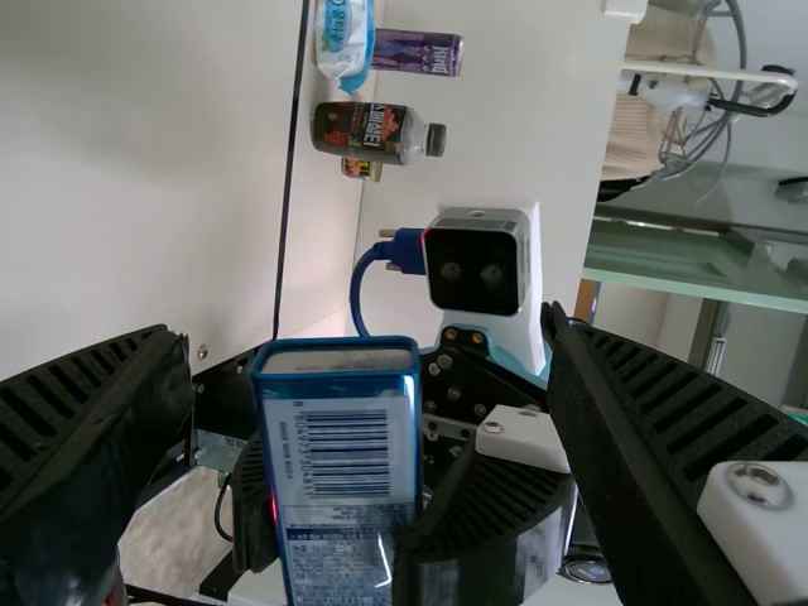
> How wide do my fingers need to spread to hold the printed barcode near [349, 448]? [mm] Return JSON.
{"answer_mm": 18}
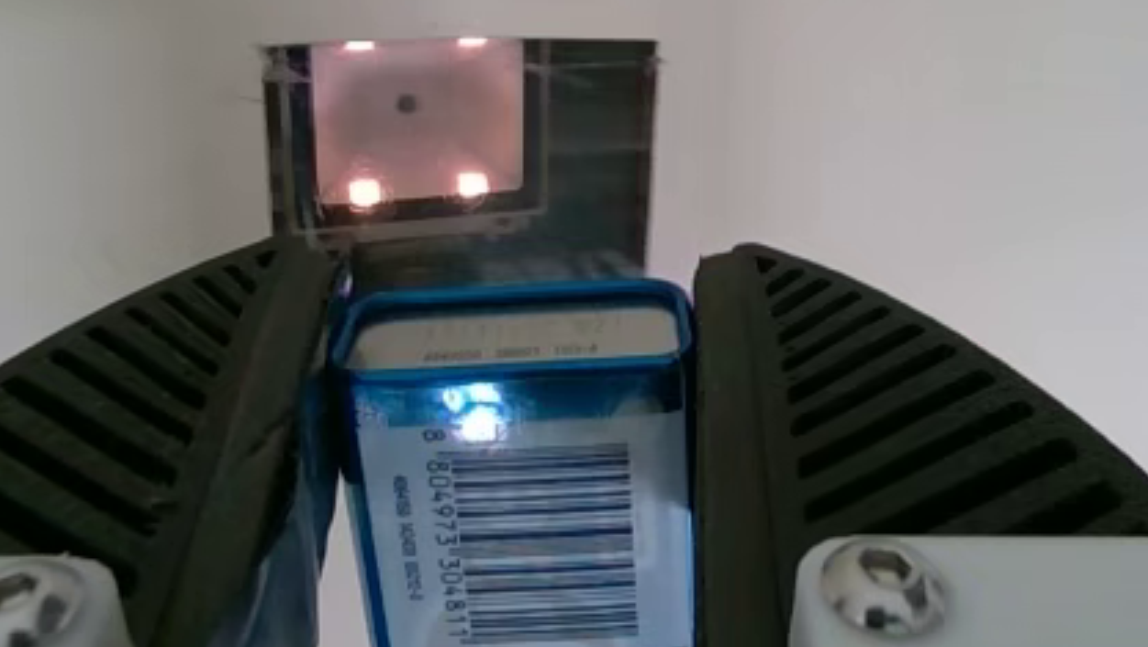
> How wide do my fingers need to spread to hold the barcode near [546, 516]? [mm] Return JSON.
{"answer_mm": 18}
